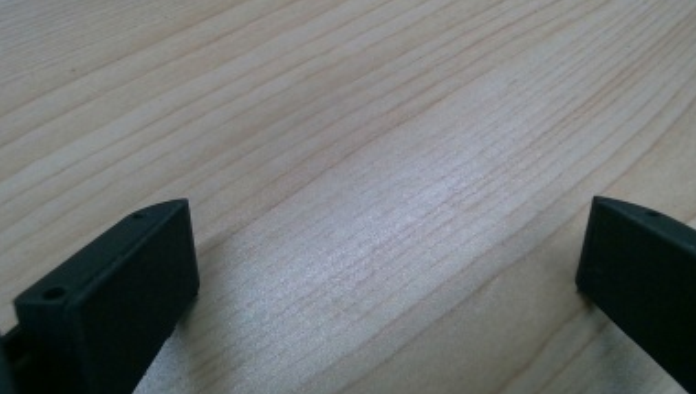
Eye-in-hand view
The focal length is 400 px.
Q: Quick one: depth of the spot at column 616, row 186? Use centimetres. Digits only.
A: 14.1
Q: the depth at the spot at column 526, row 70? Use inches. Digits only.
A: 6.5
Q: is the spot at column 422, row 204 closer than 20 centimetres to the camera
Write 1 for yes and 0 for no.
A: 1
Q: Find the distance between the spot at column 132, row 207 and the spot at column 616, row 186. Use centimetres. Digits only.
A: 17.1
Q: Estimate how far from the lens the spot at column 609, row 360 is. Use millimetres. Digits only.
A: 117
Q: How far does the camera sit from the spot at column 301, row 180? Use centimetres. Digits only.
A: 14.2
